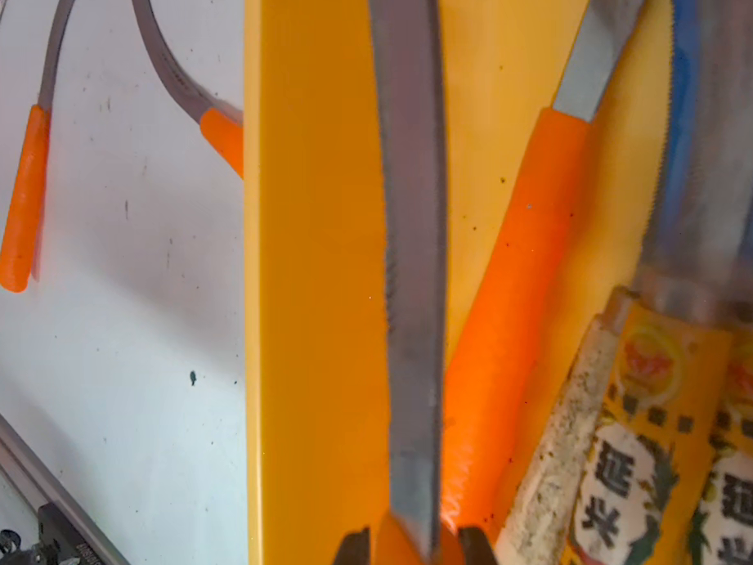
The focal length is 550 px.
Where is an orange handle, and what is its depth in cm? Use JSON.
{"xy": [498, 345], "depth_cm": 15.2}
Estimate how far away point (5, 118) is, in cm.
47.5
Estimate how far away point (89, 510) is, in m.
0.424
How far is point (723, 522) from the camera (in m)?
0.111
